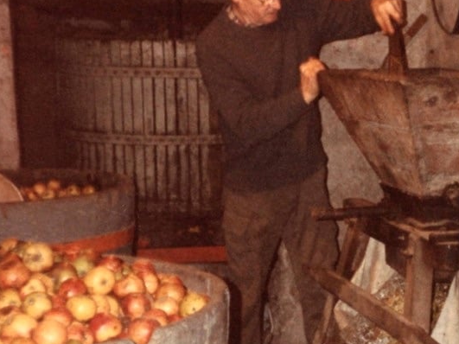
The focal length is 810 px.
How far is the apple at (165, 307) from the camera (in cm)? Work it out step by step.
Endpoints: (154, 300), (178, 313)
True span ~ 10.7 cm
Span in pixels = sqrt((178 - 154)**2 + (313 - 300)**2) = 27 px
Depth = focal length * true span / span in pixels = 810 * 10.7 / 27 = 321.0 cm
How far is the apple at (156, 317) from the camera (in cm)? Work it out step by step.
Endpoints: (146, 312), (168, 324)
True span ~ 9.3 cm
Span in pixels = sqrt((168 - 146)**2 + (324 - 312)**2) = 25 px
Depth = focal length * true span / span in pixels = 810 * 9.3 / 25 = 301.3 cm
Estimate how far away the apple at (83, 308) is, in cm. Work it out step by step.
Endpoints: (66, 308), (97, 308)
True span ~ 11.4 cm
Span in pixels = 97 - 66 = 31 px
Depth = focal length * true span / span in pixels = 810 * 11.4 / 31 = 297.9 cm
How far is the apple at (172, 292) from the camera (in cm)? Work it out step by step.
Endpoints: (155, 292), (186, 292)
True span ~ 12.4 cm
Span in pixels = 186 - 155 = 31 px
Depth = focal length * true span / span in pixels = 810 * 12.4 / 31 = 324.0 cm
